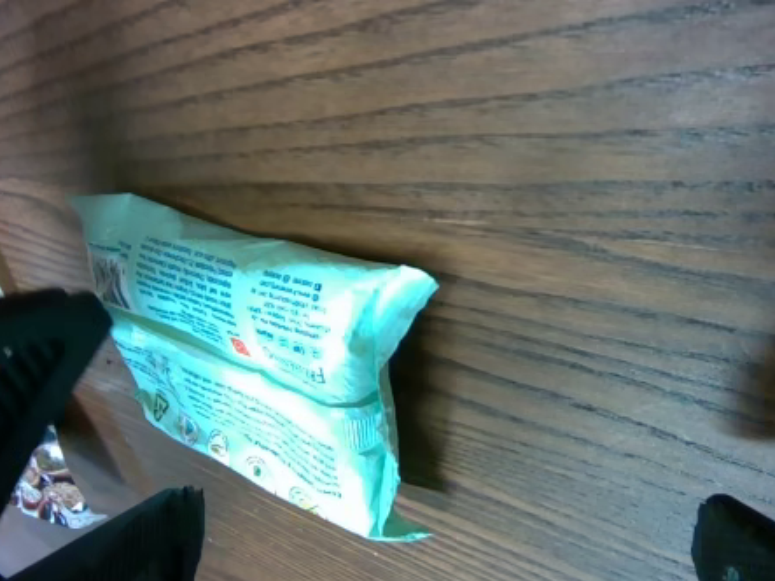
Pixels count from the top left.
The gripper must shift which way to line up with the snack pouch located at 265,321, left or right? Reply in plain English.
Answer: The snack pouch located at 265,321? left.
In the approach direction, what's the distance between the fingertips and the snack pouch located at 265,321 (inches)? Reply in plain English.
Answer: Close to 1.6 in.
